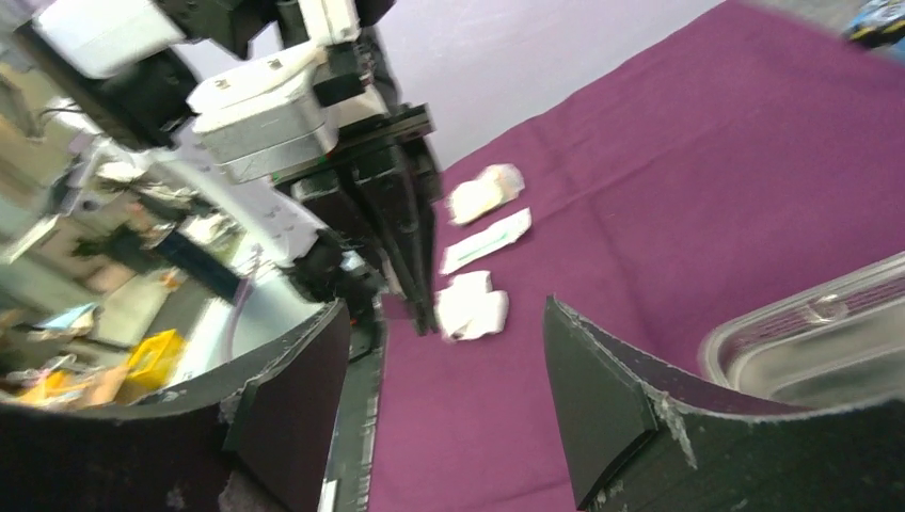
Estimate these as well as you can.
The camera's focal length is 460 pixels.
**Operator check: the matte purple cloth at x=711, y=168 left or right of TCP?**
Right.

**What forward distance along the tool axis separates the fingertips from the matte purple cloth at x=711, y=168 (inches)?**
11.2 in.

